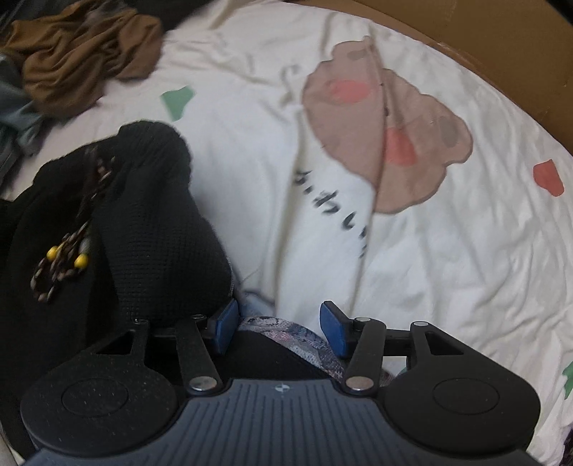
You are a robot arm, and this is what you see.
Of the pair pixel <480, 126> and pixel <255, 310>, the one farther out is pixel <480, 126>.
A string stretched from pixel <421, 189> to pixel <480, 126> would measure 13.8 centimeters.
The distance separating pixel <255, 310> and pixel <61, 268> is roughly 16.1 centimeters.
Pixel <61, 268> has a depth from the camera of 15.5 centimeters.
